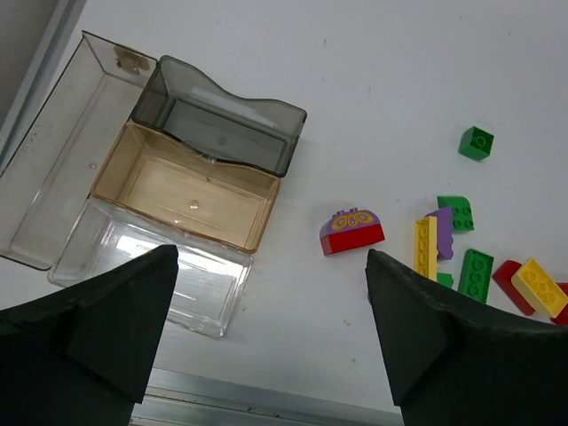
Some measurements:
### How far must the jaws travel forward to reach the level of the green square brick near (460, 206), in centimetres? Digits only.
19.9

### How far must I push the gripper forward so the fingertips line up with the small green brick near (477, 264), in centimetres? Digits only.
14.3

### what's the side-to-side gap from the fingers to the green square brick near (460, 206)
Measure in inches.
right 8.7

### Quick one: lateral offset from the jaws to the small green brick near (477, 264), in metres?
right 0.241

